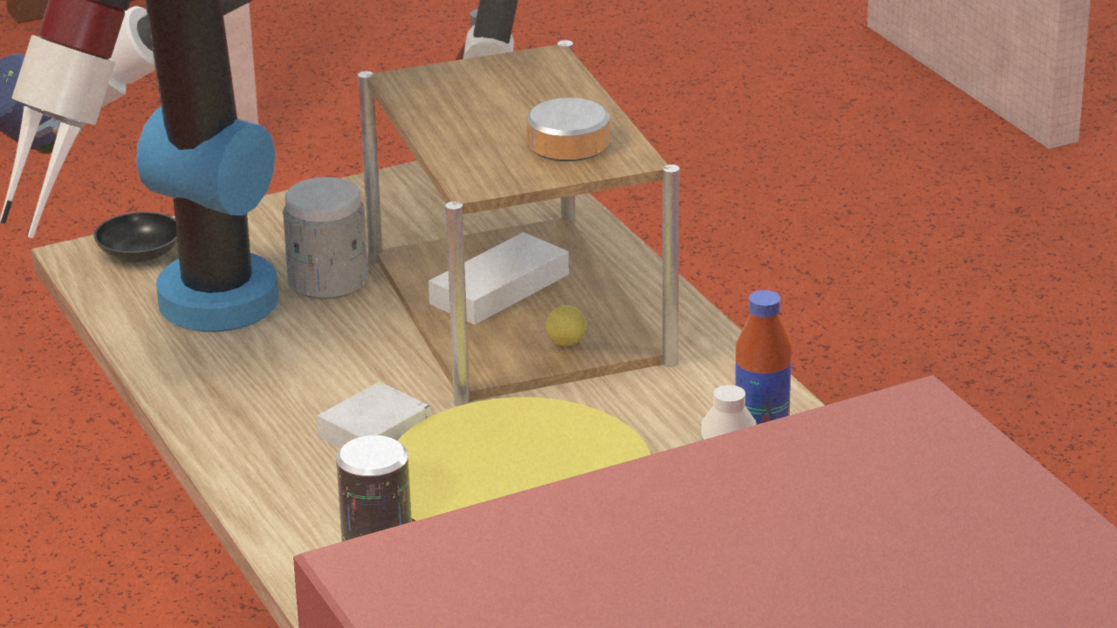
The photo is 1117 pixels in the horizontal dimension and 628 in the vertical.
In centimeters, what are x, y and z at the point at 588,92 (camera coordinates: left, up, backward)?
(-3.2, 23.5, -297.6)

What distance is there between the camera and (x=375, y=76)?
3022 millimetres

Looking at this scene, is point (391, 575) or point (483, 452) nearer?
point (391, 575)

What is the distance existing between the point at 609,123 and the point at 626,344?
245mm

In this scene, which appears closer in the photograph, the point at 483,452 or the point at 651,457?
the point at 651,457

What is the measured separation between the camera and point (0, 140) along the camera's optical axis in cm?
485.9

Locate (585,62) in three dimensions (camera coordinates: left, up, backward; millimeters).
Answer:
(-50, 459, -5102)

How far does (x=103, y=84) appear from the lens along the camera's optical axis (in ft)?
8.892

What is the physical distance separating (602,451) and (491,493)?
0.127m

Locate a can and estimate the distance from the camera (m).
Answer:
(373, 486), 2.540 m

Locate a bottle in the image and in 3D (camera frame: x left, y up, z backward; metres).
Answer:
(764, 359), at (-0.199, -0.044, -2.703)

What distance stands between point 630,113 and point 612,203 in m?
0.344

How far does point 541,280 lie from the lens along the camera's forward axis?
3.042m

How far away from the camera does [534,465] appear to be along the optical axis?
9.039 feet

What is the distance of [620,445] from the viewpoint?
2770 millimetres

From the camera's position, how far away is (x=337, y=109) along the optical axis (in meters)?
4.946

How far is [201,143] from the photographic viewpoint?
2916 millimetres

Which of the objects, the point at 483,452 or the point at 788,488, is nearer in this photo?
the point at 788,488

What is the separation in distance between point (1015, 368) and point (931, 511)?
2365mm
